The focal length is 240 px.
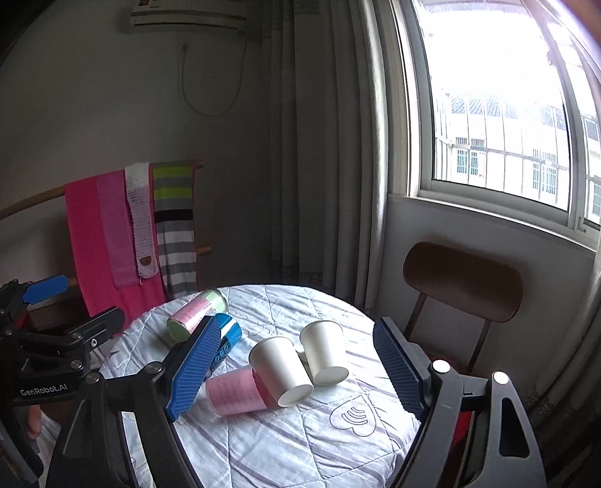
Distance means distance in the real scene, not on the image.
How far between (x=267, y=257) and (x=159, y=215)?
2.692 feet

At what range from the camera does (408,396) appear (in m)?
0.07

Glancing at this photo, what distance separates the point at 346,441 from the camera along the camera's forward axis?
0.667 feet

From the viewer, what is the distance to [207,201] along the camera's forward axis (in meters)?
1.36

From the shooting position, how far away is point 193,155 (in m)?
1.26

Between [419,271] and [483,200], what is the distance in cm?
38.0

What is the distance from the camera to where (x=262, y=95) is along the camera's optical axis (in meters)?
1.43

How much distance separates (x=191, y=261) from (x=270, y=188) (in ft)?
2.35

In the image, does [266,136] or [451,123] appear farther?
[266,136]

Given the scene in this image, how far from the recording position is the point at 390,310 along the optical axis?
3.070 feet

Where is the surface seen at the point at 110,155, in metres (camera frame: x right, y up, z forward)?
(-1.058, 0.525, 0.938)

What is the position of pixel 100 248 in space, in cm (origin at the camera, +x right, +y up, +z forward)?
(-94.1, -0.1, 81.7)

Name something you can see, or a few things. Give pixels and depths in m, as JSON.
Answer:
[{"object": "white cup", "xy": [281, 370], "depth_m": 0.268}, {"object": "pink cup", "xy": [233, 394], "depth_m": 0.234}, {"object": "round counter", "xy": [300, 448], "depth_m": 0.198}]

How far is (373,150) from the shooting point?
30.49 inches

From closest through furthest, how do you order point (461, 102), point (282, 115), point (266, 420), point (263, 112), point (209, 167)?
1. point (266, 420)
2. point (461, 102)
3. point (282, 115)
4. point (209, 167)
5. point (263, 112)

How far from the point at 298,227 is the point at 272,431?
1070mm

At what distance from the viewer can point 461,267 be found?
2.008 ft

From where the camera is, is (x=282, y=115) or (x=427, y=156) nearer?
(x=427, y=156)
